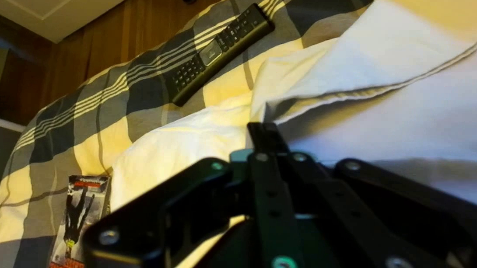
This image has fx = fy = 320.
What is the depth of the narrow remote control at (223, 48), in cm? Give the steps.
Physical span: about 17.1 cm
Endpoints: (175, 89), (264, 15)
Span in the image = sqrt((264 - 175)^2 + (89 - 15)^2) = 116 px
Distance from the camera = focal length * physical span / span in the image = 320 * 17.1 / 116 = 47.2 cm
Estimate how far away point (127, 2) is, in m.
2.131
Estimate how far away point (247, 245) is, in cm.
8.4
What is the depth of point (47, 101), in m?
2.457
